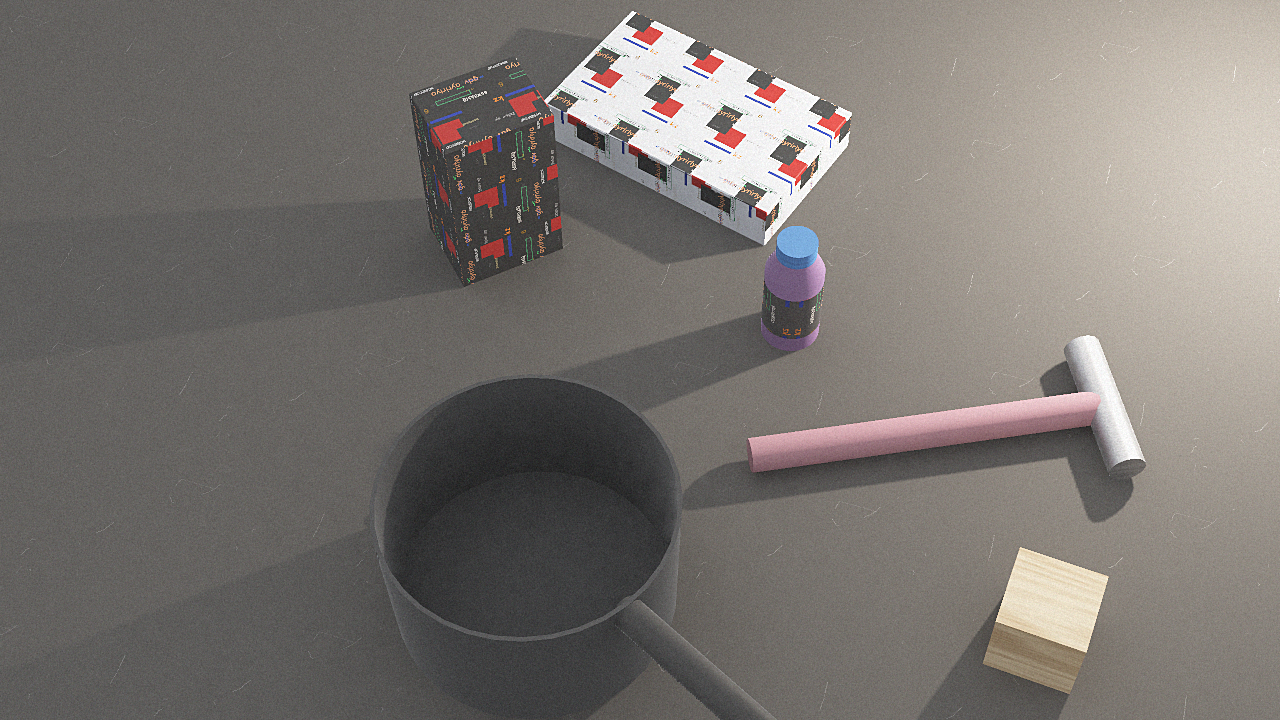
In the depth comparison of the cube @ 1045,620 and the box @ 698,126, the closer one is the cube.
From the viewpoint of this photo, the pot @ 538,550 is 1.27 meters away.
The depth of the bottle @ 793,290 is 1.32 meters.
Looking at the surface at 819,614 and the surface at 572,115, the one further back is the surface at 572,115.
